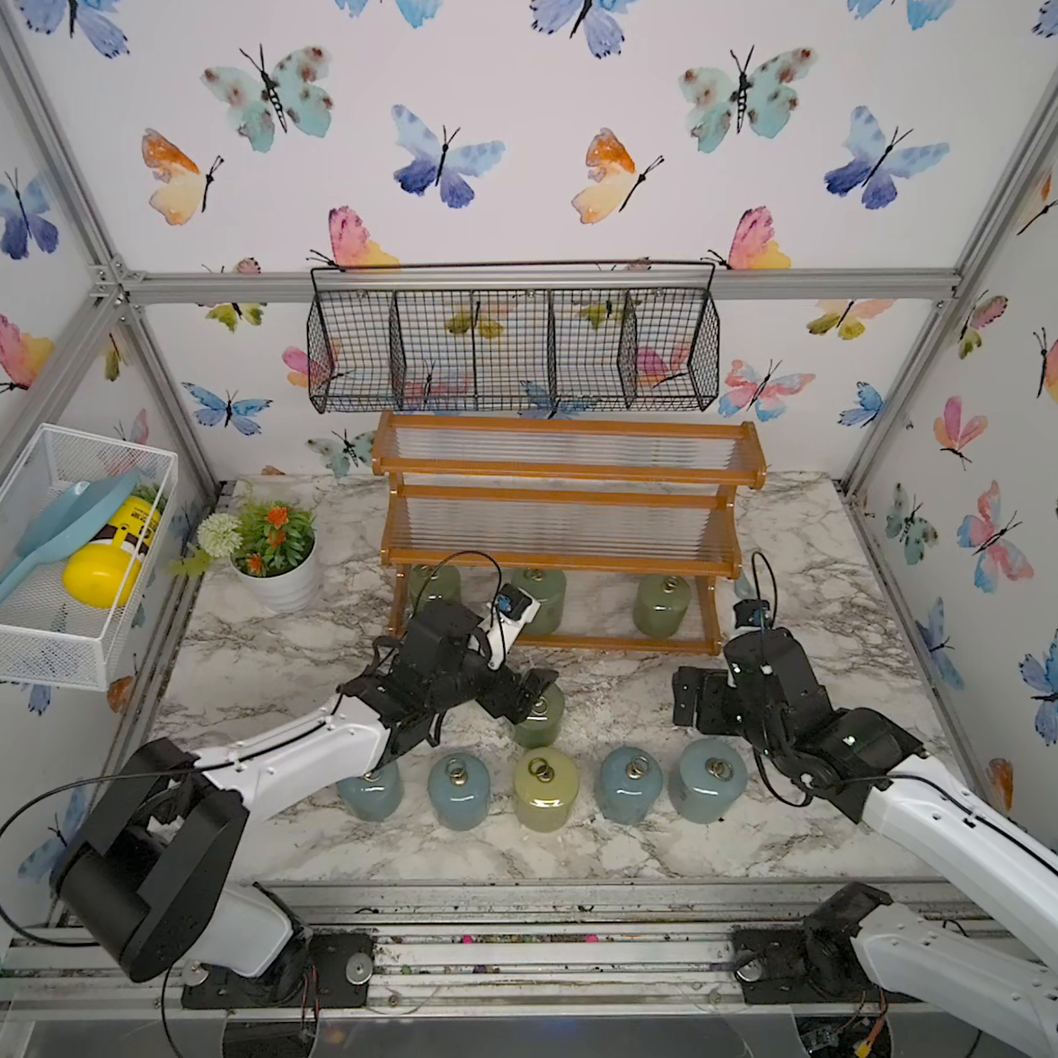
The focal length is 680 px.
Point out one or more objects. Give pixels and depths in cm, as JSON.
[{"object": "yellow canister", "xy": [546, 782], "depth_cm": 80.5}, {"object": "wooden three-tier shelf", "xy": [622, 533], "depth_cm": 116.5}, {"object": "aluminium front rail", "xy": [599, 947], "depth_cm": 77.5}]
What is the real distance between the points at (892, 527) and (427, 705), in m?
0.918
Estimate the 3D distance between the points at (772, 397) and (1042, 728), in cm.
60.2
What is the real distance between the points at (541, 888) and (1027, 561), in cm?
74.2
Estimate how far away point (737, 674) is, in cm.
62.6
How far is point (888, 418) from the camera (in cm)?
112.8
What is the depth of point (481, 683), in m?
0.749
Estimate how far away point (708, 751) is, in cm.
83.5
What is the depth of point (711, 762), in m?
0.811
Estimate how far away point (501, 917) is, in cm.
81.0
